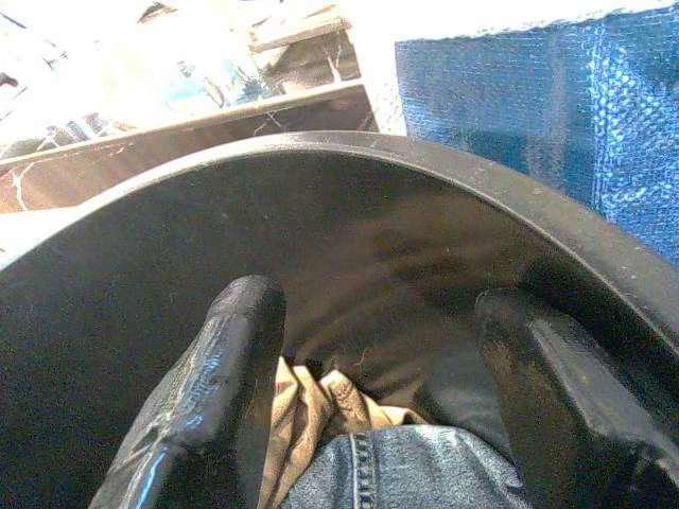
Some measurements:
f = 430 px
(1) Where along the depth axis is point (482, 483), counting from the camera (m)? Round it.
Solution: Approximately 0.25 metres.
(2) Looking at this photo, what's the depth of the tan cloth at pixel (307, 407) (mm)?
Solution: Approximately 276 millimetres.
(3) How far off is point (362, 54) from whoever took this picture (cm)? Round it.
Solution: Estimated at 27 centimetres.
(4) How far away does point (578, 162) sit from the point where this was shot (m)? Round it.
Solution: Its depth is about 0.20 metres.
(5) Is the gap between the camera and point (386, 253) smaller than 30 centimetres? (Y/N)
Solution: Y
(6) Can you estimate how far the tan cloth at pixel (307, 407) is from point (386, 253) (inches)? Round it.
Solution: Just about 6 inches.
